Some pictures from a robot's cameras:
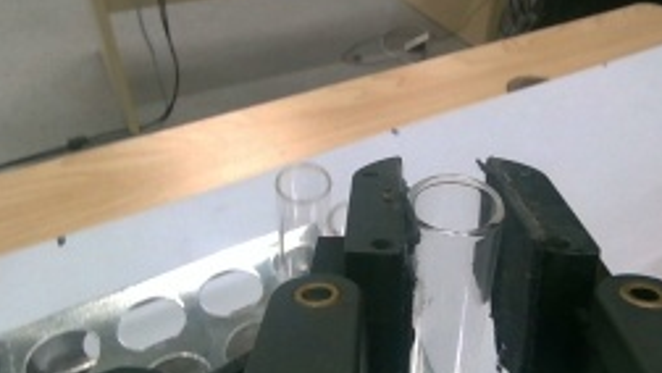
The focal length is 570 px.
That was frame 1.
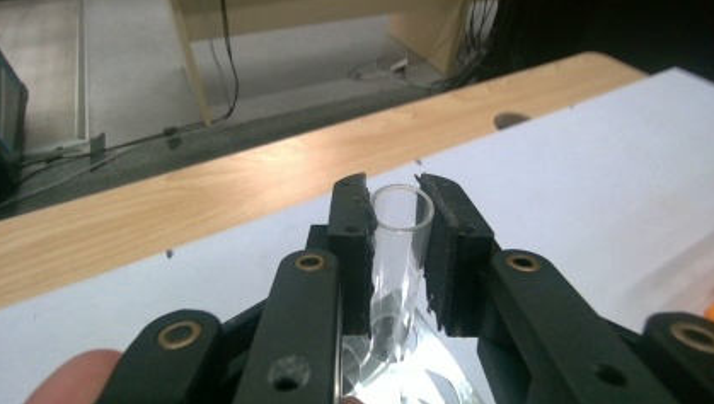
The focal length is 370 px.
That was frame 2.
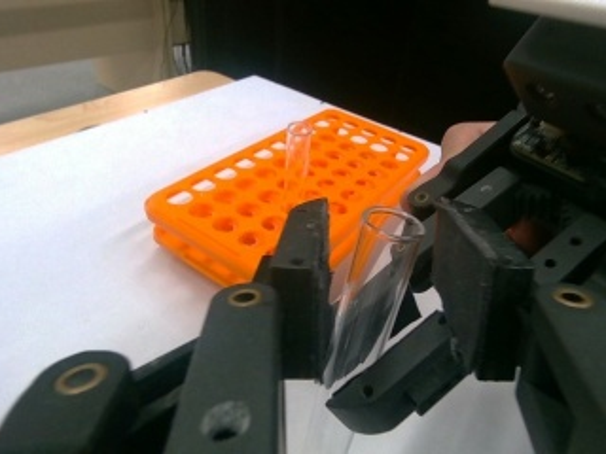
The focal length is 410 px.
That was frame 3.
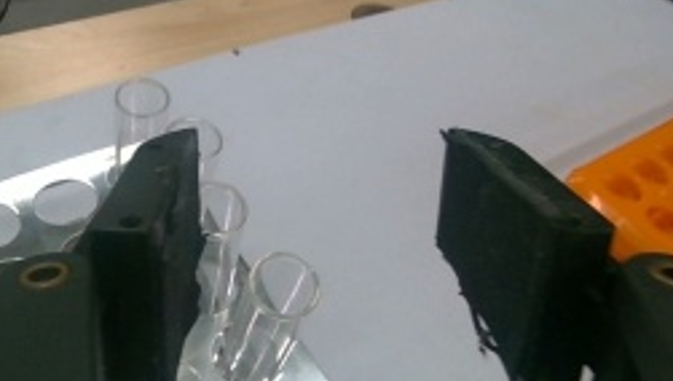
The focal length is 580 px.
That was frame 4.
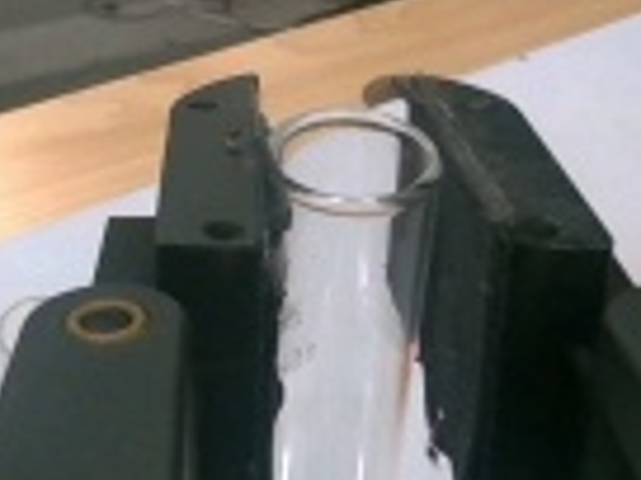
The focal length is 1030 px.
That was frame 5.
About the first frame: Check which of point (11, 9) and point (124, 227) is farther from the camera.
Point (11, 9).

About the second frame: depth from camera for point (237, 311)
That's 0.7 ft.

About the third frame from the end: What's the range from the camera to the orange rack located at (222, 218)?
Somewhere near 0.9 ft.

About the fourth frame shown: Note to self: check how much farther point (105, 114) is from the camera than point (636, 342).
It's 0.8 ft deeper.

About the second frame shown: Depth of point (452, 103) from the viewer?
Close to 1.4 ft.

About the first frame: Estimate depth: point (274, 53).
Approximately 6.3 ft.

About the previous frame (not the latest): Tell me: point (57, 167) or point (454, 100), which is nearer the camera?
The nearer one is point (57, 167).

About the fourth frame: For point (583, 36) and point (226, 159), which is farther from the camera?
That would be point (583, 36).

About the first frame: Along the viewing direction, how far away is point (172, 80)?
I'd say 5.9 ft.

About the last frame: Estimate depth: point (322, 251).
It's 0.3 ft away.

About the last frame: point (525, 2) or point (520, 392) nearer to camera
Point (520, 392) is in front.

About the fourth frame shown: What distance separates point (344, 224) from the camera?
Approximately 0.9 ft.

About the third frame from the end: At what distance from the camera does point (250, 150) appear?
1.2 ft.

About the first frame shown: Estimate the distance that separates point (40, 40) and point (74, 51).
It comes to 0.6 ft.

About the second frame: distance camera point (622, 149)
1.1 ft or so.

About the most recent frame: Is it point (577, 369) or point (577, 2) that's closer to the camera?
The closer one is point (577, 369).

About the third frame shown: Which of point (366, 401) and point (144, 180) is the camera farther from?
Point (144, 180) lies farther out.

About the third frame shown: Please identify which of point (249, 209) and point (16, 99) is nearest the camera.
Point (249, 209) is closer.

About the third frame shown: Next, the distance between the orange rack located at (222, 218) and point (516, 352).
About 0.8 ft.

